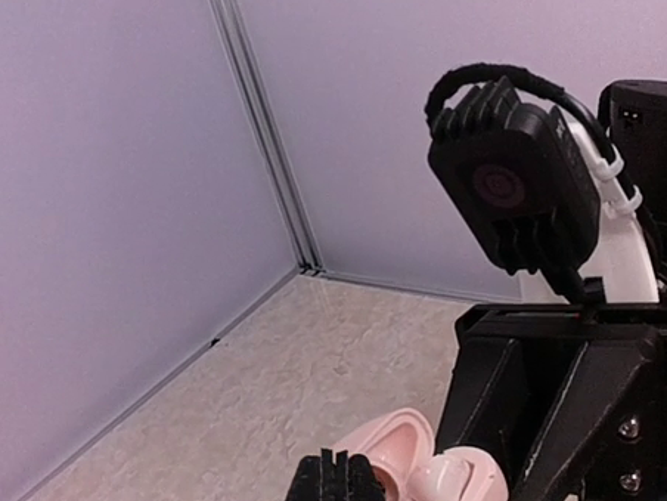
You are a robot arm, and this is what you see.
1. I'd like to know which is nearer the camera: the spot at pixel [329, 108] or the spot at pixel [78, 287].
The spot at pixel [78, 287].
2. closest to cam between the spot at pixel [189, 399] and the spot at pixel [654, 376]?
The spot at pixel [654, 376].
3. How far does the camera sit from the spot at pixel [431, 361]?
About 63.8 cm.
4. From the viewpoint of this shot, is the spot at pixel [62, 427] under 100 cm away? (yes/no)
Yes.
